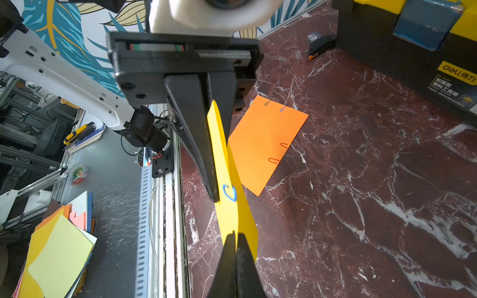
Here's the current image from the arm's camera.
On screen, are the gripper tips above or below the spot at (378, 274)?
above

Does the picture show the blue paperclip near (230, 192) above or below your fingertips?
above

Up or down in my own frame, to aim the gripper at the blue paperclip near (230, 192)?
up

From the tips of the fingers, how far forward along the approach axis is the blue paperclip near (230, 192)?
14 mm

